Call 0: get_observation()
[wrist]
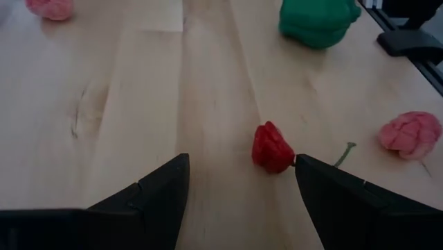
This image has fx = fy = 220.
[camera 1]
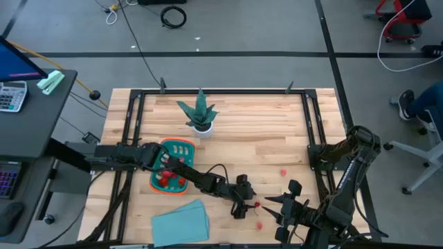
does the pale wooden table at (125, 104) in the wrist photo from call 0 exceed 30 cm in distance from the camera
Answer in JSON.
{"result": false}
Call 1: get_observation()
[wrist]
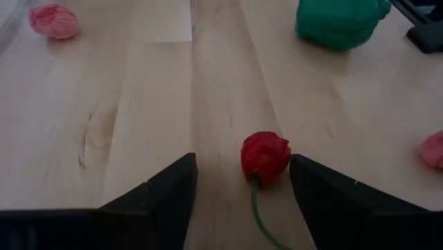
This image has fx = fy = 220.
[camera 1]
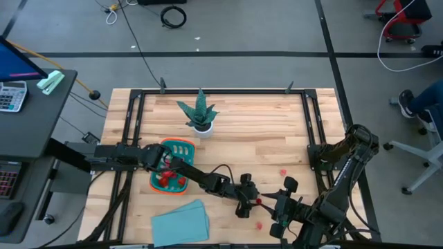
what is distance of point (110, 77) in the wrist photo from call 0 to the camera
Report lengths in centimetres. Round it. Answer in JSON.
{"result_cm": 14}
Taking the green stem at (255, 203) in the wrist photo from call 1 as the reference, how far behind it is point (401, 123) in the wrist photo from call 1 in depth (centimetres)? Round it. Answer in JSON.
{"result_cm": 3}
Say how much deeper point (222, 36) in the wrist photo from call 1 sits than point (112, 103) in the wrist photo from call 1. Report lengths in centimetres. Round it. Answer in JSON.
{"result_cm": 4}
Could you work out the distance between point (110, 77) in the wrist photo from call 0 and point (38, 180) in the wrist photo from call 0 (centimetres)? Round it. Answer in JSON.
{"result_cm": 7}
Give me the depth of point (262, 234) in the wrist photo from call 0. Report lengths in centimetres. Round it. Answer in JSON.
{"result_cm": 10}
